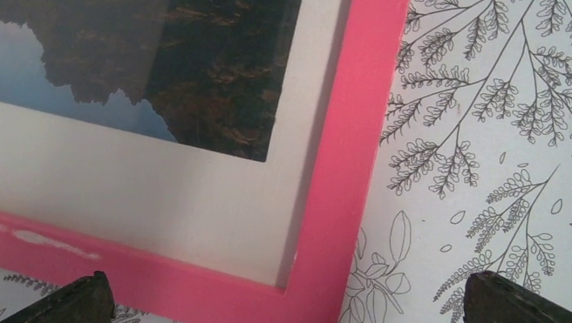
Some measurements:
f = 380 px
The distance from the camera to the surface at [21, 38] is 0.163 m.
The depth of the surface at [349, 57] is 0.140 m.
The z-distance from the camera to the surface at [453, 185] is 0.151 m.
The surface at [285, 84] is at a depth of 0.150 m.
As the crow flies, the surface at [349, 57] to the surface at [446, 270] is 0.092 m.
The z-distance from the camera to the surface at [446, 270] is 0.151 m.
